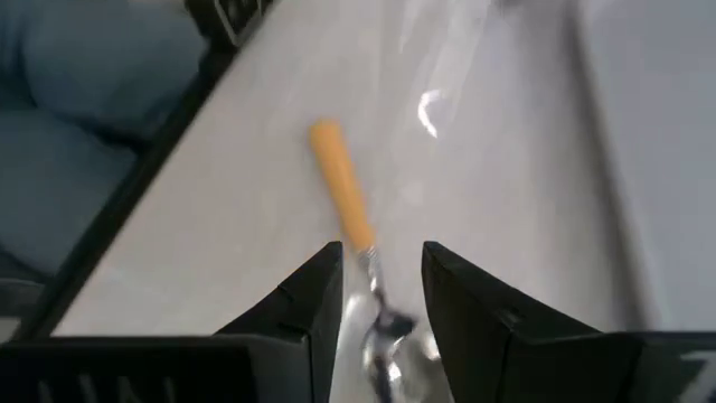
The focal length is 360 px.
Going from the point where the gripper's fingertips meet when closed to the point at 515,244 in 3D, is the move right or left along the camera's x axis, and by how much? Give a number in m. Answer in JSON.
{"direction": "right", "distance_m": 0.082}

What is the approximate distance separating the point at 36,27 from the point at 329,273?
0.61m

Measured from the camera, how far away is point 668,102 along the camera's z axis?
0.25m

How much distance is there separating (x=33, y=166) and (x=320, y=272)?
0.47 m

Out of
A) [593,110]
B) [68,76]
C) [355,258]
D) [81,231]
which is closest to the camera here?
[355,258]

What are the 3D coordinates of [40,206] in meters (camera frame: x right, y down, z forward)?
(-0.343, 0.006, 0.389)

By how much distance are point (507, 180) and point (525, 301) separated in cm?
17.7

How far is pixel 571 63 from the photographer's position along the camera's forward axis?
26.5 cm

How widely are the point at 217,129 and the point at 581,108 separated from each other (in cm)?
25.3

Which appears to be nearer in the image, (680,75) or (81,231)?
(680,75)

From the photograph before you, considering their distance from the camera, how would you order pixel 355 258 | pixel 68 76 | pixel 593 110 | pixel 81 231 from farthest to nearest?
pixel 68 76 > pixel 81 231 > pixel 593 110 > pixel 355 258

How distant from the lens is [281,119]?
256 millimetres

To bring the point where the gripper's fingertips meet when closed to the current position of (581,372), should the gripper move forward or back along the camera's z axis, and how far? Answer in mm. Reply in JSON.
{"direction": "back", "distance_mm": 68}

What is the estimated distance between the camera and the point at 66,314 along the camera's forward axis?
21.1 centimetres

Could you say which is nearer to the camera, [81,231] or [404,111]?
[404,111]

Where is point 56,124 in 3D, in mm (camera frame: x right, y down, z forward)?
(-373, -94, 446)

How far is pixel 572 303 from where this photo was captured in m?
0.20

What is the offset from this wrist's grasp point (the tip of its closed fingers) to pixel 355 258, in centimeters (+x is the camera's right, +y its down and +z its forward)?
(-1.2, 1.5, 10.5)

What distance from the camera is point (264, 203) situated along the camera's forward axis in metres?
0.23

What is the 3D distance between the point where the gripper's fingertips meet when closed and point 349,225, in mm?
112

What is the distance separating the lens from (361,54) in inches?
10.90

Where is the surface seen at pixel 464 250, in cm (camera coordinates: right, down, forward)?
(6.3, 2.9, 21.3)

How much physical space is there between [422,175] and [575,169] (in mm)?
98

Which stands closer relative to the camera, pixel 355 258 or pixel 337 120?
pixel 355 258

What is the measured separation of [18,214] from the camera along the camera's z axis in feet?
1.27

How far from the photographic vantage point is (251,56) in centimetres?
28.0

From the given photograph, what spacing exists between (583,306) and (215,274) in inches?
8.20
